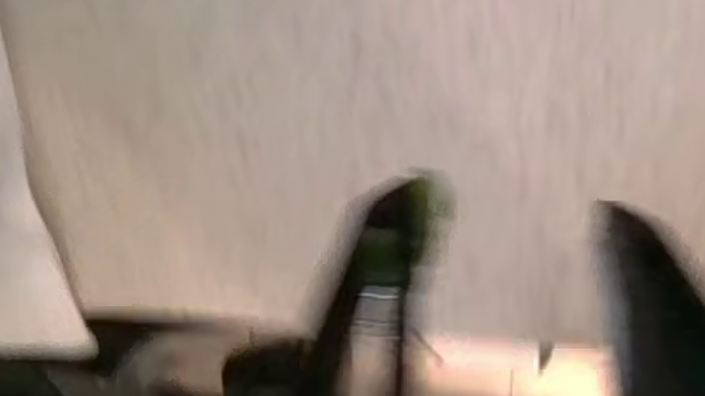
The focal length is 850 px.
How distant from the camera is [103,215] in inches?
12.88

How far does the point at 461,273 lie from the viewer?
0.995ft

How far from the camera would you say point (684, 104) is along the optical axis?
0.822 ft

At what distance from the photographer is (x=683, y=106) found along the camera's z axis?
251 millimetres

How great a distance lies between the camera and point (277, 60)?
280mm

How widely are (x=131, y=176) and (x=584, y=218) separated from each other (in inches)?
6.37

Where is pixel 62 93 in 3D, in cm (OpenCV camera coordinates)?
(-9.8, -3.5, 30.3)

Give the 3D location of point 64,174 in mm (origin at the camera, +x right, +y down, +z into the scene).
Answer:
(-104, -8, 321)

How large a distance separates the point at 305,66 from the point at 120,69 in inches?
2.49

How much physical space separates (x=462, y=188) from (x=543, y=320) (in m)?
0.060

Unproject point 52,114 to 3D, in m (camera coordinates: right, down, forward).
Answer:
(-0.103, -0.029, 0.308)

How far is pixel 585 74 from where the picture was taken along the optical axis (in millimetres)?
254

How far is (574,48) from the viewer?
0.823 ft

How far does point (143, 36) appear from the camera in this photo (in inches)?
11.22

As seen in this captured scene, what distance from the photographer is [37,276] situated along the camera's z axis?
347 millimetres
